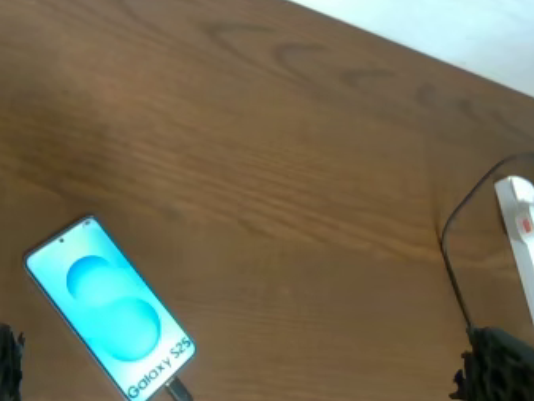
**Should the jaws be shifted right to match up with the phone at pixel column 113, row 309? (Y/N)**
N

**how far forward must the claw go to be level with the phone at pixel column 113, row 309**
Roughly 24.8 cm ahead of the tips.

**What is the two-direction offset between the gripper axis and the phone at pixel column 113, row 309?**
You'd move 10.2 cm to the left and 20.4 cm down.

